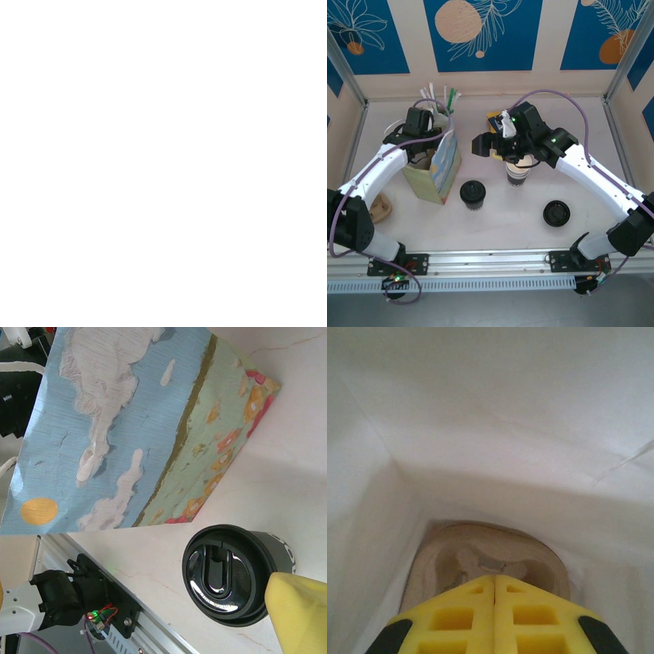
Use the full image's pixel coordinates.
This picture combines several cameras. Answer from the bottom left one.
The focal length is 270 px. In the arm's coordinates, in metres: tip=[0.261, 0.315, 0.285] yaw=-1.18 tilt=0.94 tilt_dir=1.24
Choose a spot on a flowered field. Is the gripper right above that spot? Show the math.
Flowered field: pixel (131, 429)
Where the gripper would land: (316, 540)
Gap right in the picture ≈ -0.085 m
Gap up in the picture ≈ 0.096 m
Picture right, in the arm's axes = (cos(yaw), sin(yaw)) = (cos(-1.18), sin(-1.18)) = (0.381, -0.925)
Picture up, in the arm's axes = (-sin(yaw), cos(yaw)) = (0.925, 0.381)
Move = gap right × picture right + gap up × picture up = -0.085 × (0.381, -0.925) + 0.096 × (0.925, 0.381) = (0.056, 0.115) m
New position = tip + move = (0.261, 0.315) + (0.056, 0.115) = (0.317, 0.430) m
Distance to move = √(0.056² + 0.115²) = 0.128 m
Lined up (within 0.02 m)? 0.128 ≥ 0.02, so no
